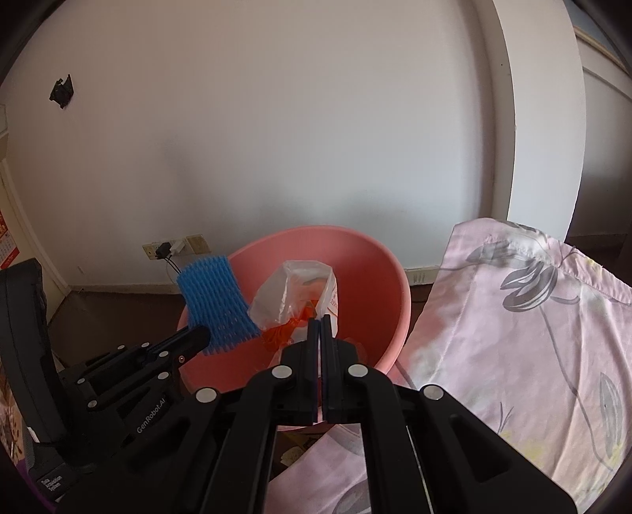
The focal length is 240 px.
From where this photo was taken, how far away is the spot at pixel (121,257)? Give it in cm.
107.8
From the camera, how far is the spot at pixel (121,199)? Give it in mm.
796
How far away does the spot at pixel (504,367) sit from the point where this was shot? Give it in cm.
13.6
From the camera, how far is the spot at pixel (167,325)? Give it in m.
1.007
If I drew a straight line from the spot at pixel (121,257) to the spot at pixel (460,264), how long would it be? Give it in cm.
154.9
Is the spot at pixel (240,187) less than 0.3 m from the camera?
Nope.
